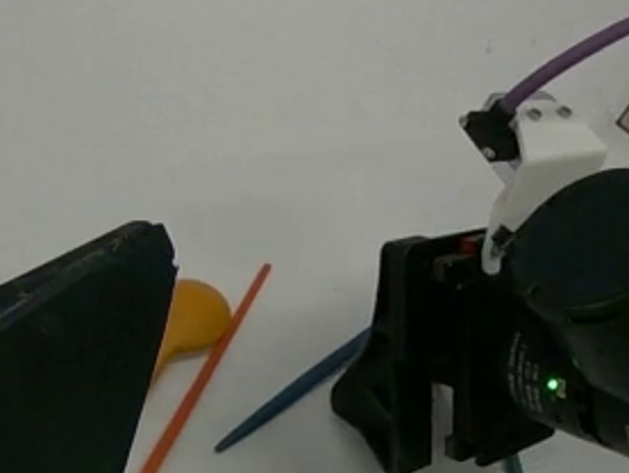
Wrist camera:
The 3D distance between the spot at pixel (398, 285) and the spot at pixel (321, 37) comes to 30 cm.
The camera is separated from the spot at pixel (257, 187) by 53 cm.
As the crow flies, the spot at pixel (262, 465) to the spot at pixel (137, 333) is 31 cm.
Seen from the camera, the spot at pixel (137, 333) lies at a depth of 15 cm.
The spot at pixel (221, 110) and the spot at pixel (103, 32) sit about 9 cm from each other.
